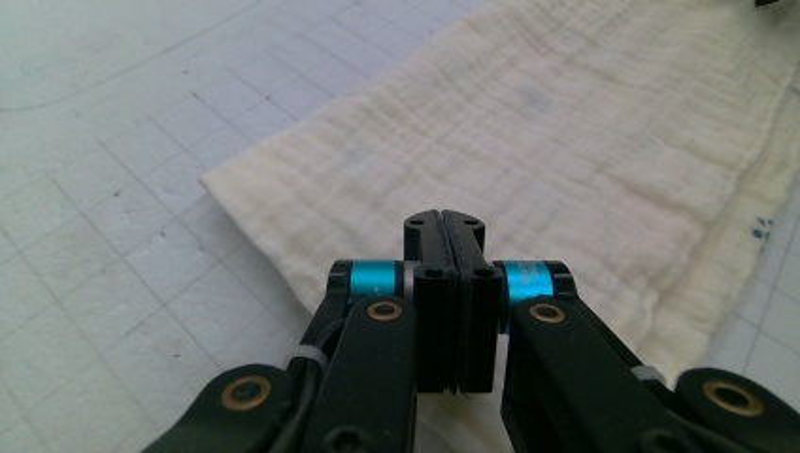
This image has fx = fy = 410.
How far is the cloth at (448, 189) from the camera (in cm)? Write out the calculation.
True size ≈ 22.4 cm
Opposite edges: (208, 189), (785, 189)
Size in the image = 785 - 208 = 577 px
Depth = focal length · true size / size in the image = 410 · 22.4 / 577 = 15.9 cm
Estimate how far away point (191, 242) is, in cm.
13.3
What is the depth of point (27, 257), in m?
0.126
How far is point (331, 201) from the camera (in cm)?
14.5
